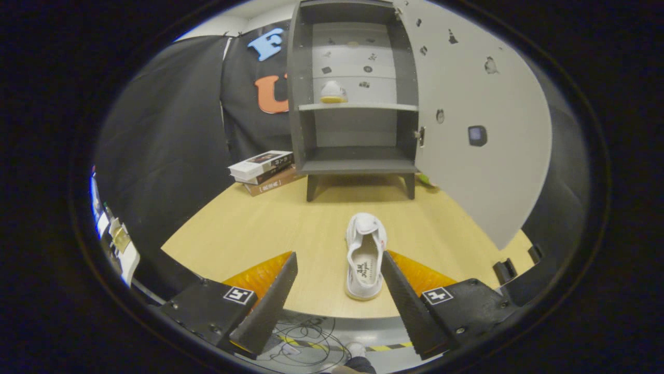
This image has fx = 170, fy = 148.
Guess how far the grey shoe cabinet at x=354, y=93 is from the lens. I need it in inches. 22.4 inches
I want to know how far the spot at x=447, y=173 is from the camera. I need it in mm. 286 millimetres
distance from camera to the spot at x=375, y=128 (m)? 0.633 metres
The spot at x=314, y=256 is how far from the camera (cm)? 32.1 centimetres
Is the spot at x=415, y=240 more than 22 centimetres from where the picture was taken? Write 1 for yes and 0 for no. 1
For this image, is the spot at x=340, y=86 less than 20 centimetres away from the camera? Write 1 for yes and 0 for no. 0
